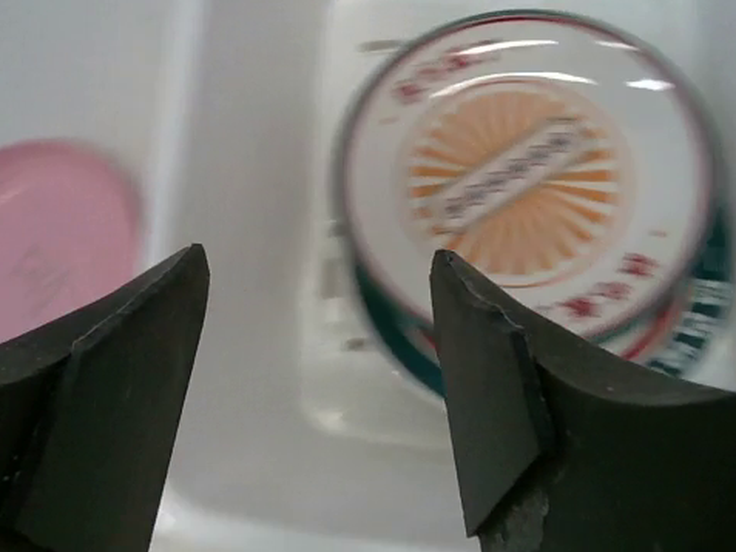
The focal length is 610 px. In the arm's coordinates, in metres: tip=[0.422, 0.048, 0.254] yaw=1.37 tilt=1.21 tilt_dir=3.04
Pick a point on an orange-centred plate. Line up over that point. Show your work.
Orange-centred plate: at (528, 181)
Spot straight below the gripper: (429, 337)
Offset right in the image ≈ 0.062 m
Offset up in the image ≈ 0.078 m
Image right, in the arm's axes = (cos(yaw), sin(yaw)) = (cos(1.37), sin(1.37)) = (0.199, 0.980)
Image up, in the arm's axes = (-sin(yaw), cos(yaw)) = (-0.980, 0.199)
Move = offset right × image right + offset up × image up = 0.062 × (0.199, 0.980) + 0.078 × (-0.980, 0.199) = (-0.064, 0.076) m
New position = tip + move = (0.422, 0.048) + (-0.064, 0.076) = (0.358, 0.124) m
Distance to move = √((-0.064)² + 0.076²) = 0.099 m
Already lined up (within 0.02 m)? 0.099 ≥ 0.02, so no
